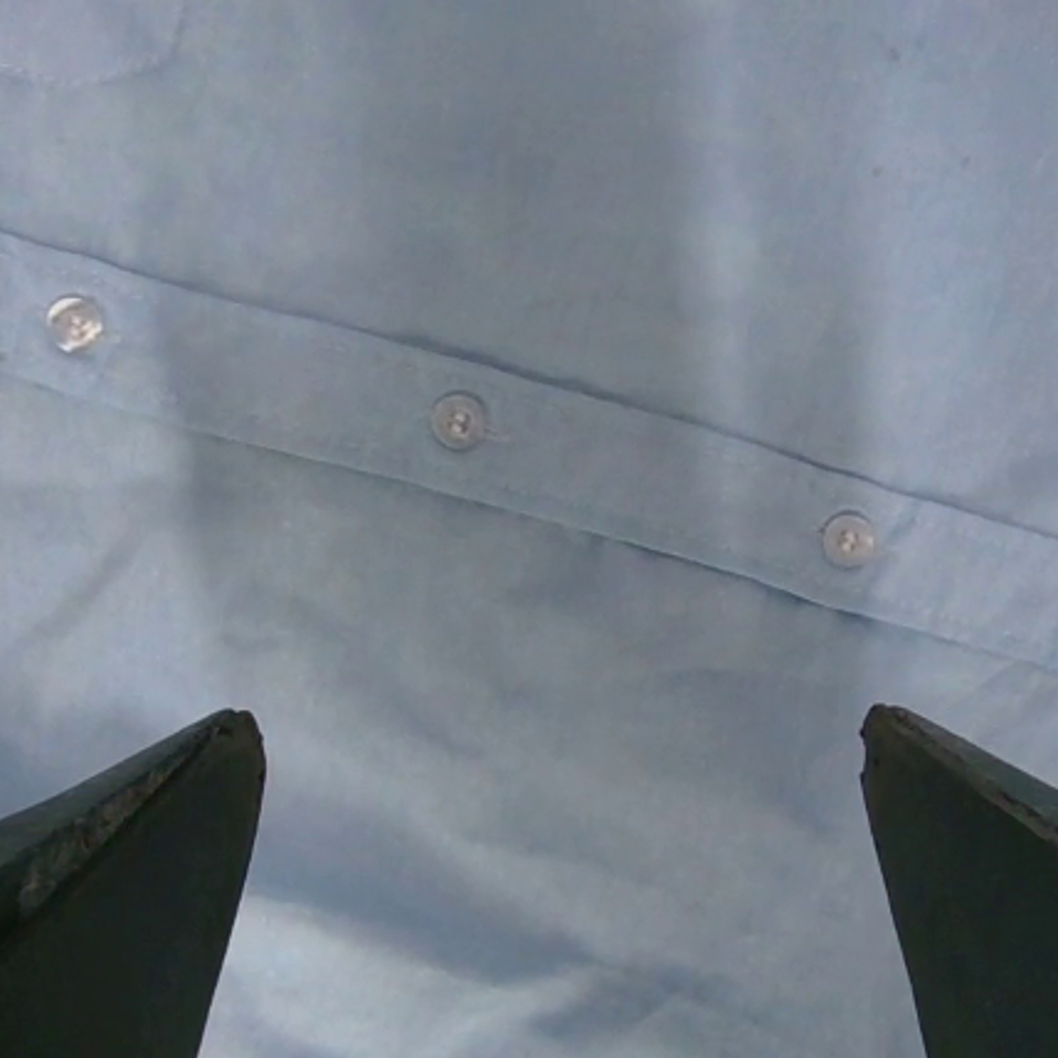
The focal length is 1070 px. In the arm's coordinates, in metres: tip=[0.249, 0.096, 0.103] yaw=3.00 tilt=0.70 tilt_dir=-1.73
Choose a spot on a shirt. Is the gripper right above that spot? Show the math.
Shirt: at (551, 393)
Spot straight below the gripper: (559, 615)
Gap right in the picture ≈ -0.001 m
Gap up in the picture ≈ 0.049 m
Picture right, in the arm's axes = (cos(yaw), sin(yaw)) = (cos(3.00), sin(3.00)) = (-0.990, 0.141)
Picture up, in the arm's axes = (-sin(yaw), cos(yaw)) = (-0.141, -0.990)
Move = gap right · picture right + gap up · picture up = -0.001 · (-0.990, 0.141) + 0.049 · (-0.141, -0.990) = (-0.006, -0.049) m
New position = tip + move = (0.249, 0.096) + (-0.006, -0.049) = (0.243, 0.047) m
Length of the move = √((-0.006)² + (-0.049)²) = 0.049 m
Lined up (within 0.02 m)? 0.049 ≥ 0.02, so no
